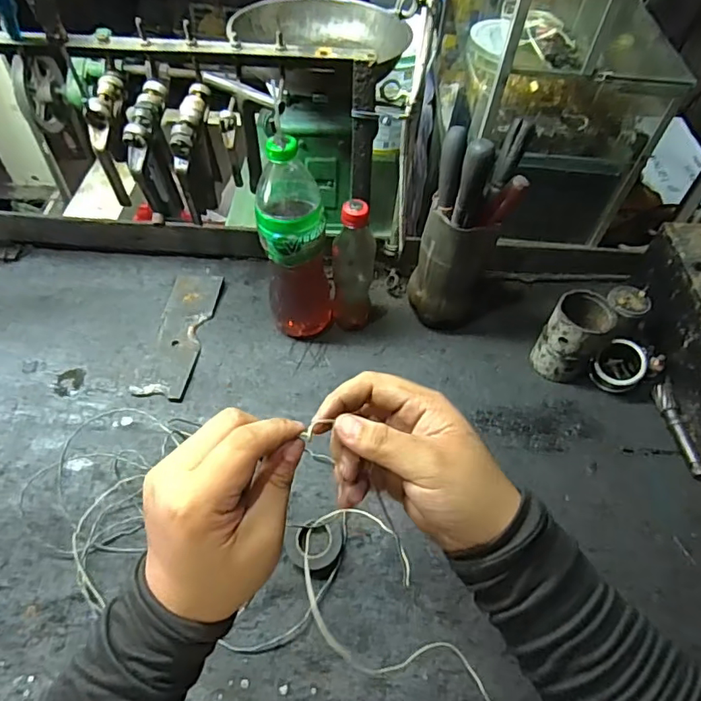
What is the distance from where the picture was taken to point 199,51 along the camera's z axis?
0.52 m

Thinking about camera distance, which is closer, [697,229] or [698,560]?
[698,560]

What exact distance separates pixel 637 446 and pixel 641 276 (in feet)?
0.86

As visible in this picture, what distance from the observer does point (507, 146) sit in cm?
58.0

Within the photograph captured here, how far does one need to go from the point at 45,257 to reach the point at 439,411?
76.1 cm

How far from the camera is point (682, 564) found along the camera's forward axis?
547 millimetres

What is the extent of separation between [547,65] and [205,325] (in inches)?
21.33

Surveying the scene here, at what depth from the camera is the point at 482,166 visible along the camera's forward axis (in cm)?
51.5

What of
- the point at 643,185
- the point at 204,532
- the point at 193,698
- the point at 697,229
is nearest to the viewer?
the point at 204,532

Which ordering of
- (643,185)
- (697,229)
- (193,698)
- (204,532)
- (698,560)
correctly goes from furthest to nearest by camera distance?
1. (643,185)
2. (697,229)
3. (698,560)
4. (193,698)
5. (204,532)

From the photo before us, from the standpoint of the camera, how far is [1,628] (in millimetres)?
509

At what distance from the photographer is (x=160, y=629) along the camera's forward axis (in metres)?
0.26

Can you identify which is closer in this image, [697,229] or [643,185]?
[697,229]

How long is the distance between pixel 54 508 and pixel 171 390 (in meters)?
0.18

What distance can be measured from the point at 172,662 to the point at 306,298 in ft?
1.53

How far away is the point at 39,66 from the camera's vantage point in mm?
865

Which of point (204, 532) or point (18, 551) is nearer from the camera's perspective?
point (204, 532)

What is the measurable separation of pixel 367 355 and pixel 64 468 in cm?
38.9

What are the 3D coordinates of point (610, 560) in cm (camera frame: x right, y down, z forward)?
(27.5, 22.1, 54.4)

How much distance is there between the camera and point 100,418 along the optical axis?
632 millimetres

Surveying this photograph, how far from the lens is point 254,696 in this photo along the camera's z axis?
1.553 feet

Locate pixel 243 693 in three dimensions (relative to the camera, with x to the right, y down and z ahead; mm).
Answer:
(-99, 316, 474)

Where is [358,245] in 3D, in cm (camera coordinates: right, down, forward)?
(1.0, -12.5, 61.4)
